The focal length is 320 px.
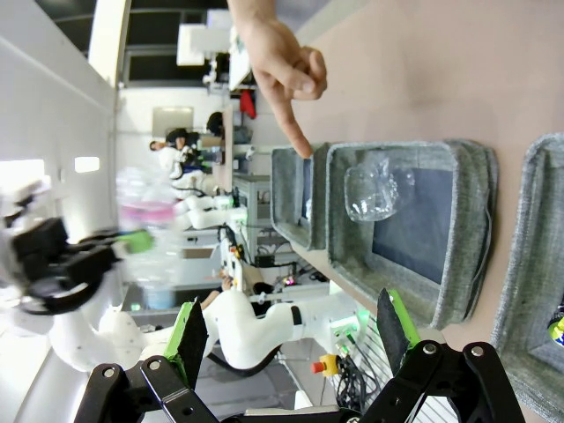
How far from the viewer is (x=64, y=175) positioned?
3.06 metres

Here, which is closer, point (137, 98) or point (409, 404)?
point (409, 404)

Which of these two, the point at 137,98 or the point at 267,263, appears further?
the point at 137,98

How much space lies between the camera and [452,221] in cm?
29.4

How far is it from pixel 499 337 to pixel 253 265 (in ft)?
7.50

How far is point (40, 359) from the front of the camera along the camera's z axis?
2.07 metres

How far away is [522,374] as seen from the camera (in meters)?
0.21

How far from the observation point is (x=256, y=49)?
330mm

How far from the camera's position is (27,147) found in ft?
7.05

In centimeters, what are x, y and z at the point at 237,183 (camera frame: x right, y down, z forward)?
(-33.2, -27.5, 249.5)

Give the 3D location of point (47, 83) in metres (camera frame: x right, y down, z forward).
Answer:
(-2.281, -1.329, 2.360)

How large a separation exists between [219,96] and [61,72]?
3452 mm

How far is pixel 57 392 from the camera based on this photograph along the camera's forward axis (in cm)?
220.6

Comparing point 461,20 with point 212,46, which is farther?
point 212,46

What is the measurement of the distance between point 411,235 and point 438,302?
0.547ft

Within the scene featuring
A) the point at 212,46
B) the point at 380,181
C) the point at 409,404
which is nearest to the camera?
the point at 409,404

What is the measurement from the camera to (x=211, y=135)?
92.91 inches

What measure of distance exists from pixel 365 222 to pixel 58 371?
10.724 feet

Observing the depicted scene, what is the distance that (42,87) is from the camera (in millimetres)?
2289

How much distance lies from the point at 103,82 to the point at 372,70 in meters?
5.12

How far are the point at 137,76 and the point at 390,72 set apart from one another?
610.0 cm

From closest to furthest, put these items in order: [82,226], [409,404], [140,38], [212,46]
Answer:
[409,404] → [82,226] → [212,46] → [140,38]

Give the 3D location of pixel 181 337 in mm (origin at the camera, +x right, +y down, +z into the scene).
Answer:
(-44, 52, 131)
